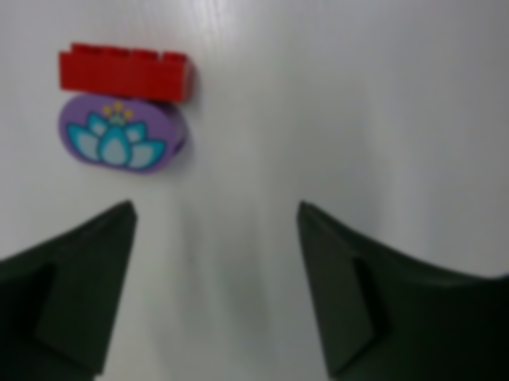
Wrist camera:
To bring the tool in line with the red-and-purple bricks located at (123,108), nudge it left.
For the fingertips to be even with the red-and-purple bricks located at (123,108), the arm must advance 5.5 cm.
